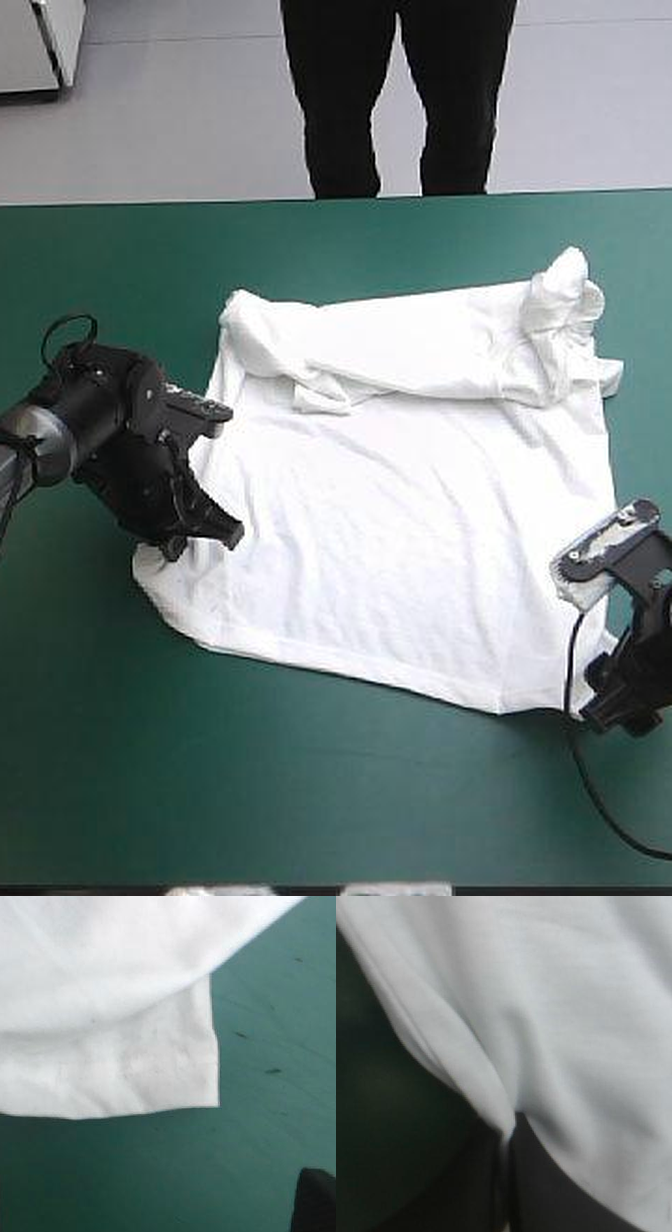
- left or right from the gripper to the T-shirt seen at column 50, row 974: left
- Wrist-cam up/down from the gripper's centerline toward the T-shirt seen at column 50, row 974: up
